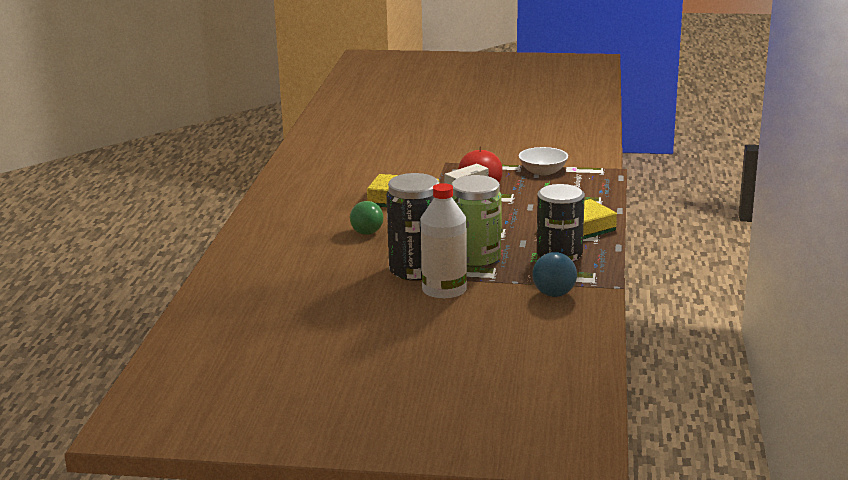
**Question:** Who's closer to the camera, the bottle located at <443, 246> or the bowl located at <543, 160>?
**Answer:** bottle

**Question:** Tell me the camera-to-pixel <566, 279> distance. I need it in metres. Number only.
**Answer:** 1.87

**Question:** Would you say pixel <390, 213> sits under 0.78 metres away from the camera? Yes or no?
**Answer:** No

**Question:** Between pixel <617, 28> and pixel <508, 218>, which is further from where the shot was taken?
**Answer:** pixel <617, 28>

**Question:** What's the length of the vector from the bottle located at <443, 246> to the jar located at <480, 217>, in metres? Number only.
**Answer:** 0.12

